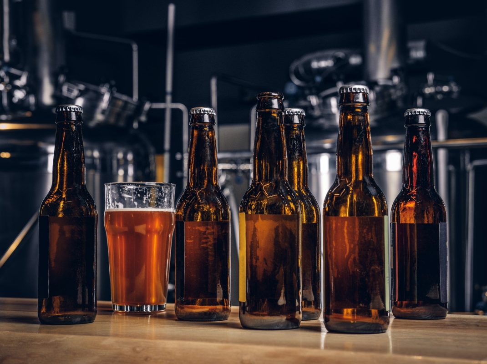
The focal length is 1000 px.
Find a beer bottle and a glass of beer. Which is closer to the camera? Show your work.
Beer bottle: at (356, 227), depth: about 92.8 cm
Glass of beer: at (139, 244), depth: about 106.1 cm
Comparison: 92.8 < 106.1
Closer to the camera: beer bottle
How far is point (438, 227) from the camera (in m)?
1.02
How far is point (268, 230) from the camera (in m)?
0.94
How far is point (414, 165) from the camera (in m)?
1.06
